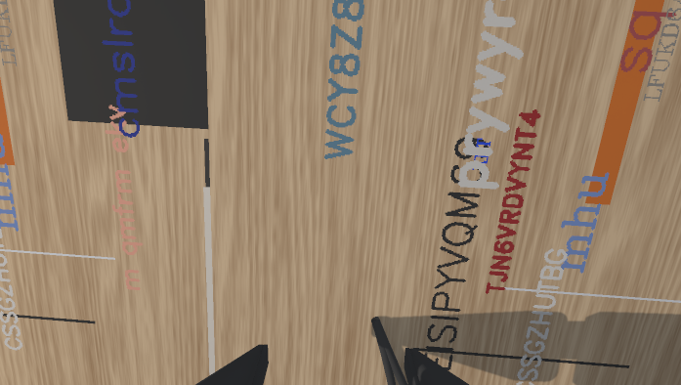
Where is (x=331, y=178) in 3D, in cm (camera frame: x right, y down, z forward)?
(-0.5, -0.7, 19.4)

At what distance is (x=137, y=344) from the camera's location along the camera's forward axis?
221mm

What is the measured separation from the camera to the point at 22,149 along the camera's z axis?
19.3cm

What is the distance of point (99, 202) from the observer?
20.0cm

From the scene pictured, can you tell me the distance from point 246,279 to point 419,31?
153 millimetres

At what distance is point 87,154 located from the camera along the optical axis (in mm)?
193

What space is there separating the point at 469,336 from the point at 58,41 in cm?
25.9

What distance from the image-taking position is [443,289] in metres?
0.208

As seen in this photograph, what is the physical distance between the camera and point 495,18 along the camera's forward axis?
0.576 ft

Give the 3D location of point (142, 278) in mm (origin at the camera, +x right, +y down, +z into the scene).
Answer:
(-112, 48, 210)

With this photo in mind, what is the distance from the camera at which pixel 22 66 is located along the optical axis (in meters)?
0.183

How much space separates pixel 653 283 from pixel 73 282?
0.314 metres

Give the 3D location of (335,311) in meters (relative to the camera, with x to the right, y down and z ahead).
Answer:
(-0.003, 0.066, 0.213)

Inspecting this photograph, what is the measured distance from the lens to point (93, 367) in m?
0.226

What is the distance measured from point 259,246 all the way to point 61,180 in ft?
0.361

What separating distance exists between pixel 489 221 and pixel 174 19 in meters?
0.181

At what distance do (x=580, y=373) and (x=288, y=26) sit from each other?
0.795ft

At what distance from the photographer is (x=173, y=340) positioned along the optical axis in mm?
220
